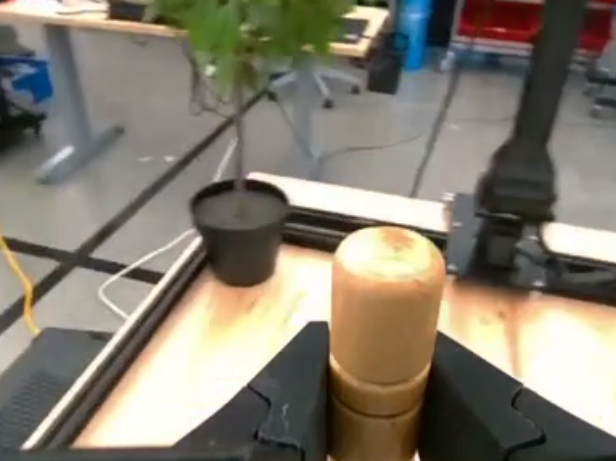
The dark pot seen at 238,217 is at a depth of 63 cm.
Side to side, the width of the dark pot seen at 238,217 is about 9 cm.
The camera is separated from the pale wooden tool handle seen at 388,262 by 7 cm.
